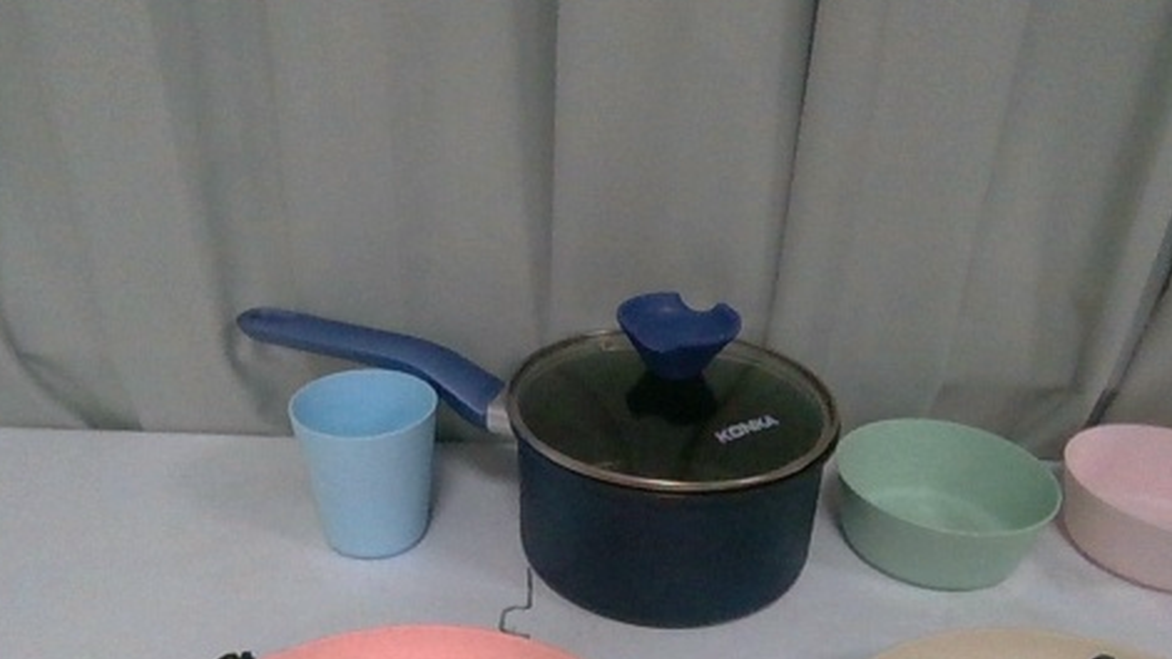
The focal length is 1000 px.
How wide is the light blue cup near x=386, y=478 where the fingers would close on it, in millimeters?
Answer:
The light blue cup near x=386, y=478: about 65 millimeters.
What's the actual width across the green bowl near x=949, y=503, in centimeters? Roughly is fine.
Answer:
11 centimeters, roughly.
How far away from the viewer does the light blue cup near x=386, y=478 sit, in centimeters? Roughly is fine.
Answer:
It's about 51 centimeters away.
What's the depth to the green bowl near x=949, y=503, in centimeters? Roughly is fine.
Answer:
I'd say 59 centimeters.
